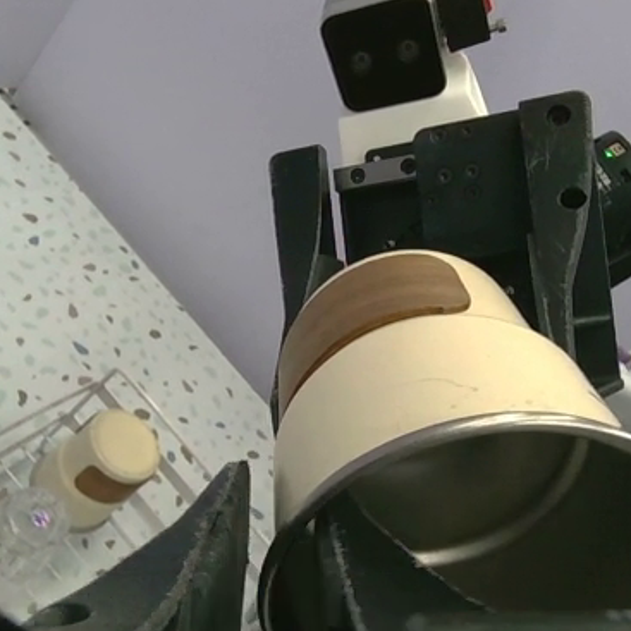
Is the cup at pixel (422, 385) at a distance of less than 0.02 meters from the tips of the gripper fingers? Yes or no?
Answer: no
